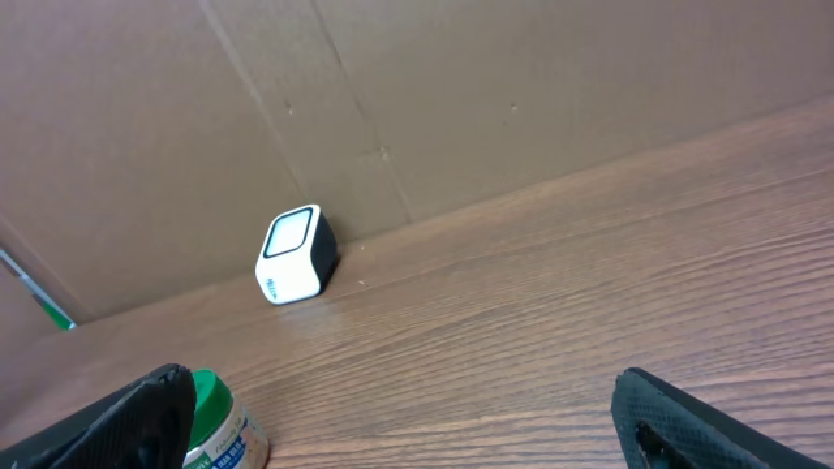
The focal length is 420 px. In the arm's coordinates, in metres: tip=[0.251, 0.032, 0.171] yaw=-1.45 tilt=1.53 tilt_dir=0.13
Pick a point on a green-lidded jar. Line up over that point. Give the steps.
Green-lidded jar: pixel (227, 443)
Going straight down, the gripper lands: below the picture
Error right in the picture ≈ -0.205 m
Error up in the picture ≈ 0.137 m
Picture right, in the arm's axes = (cos(yaw), sin(yaw)) = (cos(-1.45), sin(-1.45)) = (0.121, -0.993)
Picture up, in the arm's axes = (-sin(yaw), cos(yaw)) = (0.993, 0.121)
Move = error right × picture right + error up × picture up = -0.205 × (0.121, -0.993) + 0.137 × (0.993, 0.121) = (0.111, 0.220) m
Target = tip + move = (0.251, 0.032) + (0.111, 0.220) = (0.362, 0.252) m
Distance to move = √(0.111² + 0.220²) = 0.246 m
Lined up before the move (within 0.02 m)? 0.246 ≥ 0.02, so no
